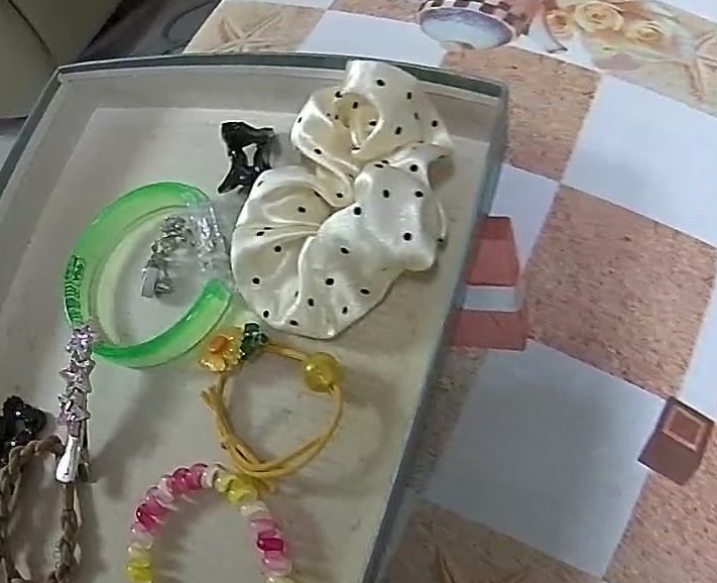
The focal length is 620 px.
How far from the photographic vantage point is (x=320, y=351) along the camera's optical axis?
0.707 feet

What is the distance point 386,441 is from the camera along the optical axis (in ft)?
0.656

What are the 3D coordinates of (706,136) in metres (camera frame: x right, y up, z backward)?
(0.139, 0.073, -0.223)

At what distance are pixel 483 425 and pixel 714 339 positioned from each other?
8.9 centimetres

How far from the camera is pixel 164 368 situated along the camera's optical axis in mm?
226

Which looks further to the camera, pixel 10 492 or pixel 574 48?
pixel 574 48

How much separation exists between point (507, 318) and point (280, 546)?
10.9 centimetres

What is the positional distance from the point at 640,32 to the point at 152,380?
25.9 centimetres

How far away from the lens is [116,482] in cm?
21.4

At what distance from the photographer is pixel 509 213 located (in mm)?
226

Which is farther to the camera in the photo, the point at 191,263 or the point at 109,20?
the point at 109,20

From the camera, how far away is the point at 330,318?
0.207m

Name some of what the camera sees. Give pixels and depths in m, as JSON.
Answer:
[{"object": "checkered tablecloth", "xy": [670, 284], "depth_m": 0.203}]

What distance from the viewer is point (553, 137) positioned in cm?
23.5

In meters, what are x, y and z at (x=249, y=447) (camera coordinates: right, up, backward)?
(-0.038, -0.053, -0.208)

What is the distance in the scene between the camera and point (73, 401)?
0.211 metres

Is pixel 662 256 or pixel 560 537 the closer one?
pixel 560 537

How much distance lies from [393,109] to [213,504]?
0.478 ft
